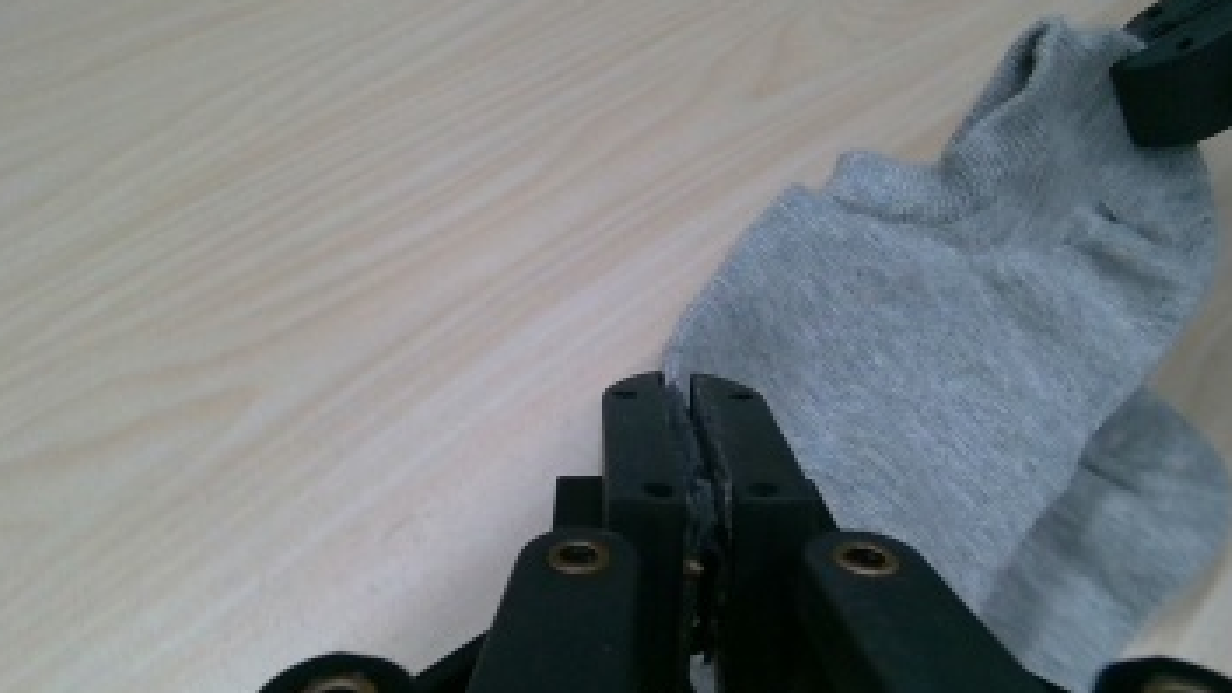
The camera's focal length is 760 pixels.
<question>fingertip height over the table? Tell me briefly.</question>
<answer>The drop is 6.8 cm.</answer>
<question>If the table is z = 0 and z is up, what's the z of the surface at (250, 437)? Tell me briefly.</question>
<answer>It's 0.0 cm up.</answer>
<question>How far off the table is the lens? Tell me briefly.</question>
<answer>The camera is at 16.6 cm.</answer>
